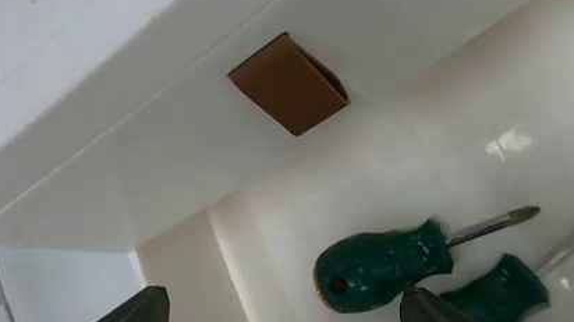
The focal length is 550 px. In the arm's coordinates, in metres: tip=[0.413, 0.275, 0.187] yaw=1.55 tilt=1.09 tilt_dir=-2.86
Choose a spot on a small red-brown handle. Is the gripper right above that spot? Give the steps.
Small red-brown handle: at (287, 84)
Spot straight below the gripper: (394, 301)
Gap right in the picture ≈ 0.004 m
Gap up in the picture ≈ 0.059 m
Picture right, in the arm's axes = (cos(yaw), sin(yaw)) = (cos(1.55), sin(1.55)) = (0.021, 1.000)
Picture up, in the arm's axes = (-sin(yaw), cos(yaw)) = (-1.000, 0.021)
Move = gap right * picture right + gap up * picture up = 0.004 * (0.021, 1.000) + 0.059 * (-1.000, 0.021) = (-0.059, 0.005) m
New position = tip + move = (0.413, 0.275) + (-0.059, 0.005) = (0.354, 0.280) m
Distance to move = sqrt((-0.059)^2 + 0.005^2) = 0.059 m
Lined up (within 0.02 m)? 0.059 >= 0.02, so no
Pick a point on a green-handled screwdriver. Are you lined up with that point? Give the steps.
Green-handled screwdriver: at (385, 268)
Spot straight below the gripper: (394, 301)
Gap right in the picture ≈ -0.002 m
Gap up in the picture ≈ 0.014 m
Picture right, in the arm's axes = (cos(yaw), sin(yaw)) = (cos(1.55), sin(1.55)) = (0.021, 1.000)
Picture up, in the arm's axes = (-sin(yaw), cos(yaw)) = (-1.000, 0.021)
Move = gap right * picture right + gap up * picture up = -0.002 * (0.021, 1.000) + 0.014 * (-1.000, 0.021) = (-0.014, -0.002) m
New position = tip + move = (0.413, 0.275) + (-0.014, -0.002) = (0.399, 0.273) m
Distance to move = sqrt((-0.014)^2 + (-0.002)^2) = 0.014 m
Lined up (within 0.02 m)? 0.014 < 0.02, so yes
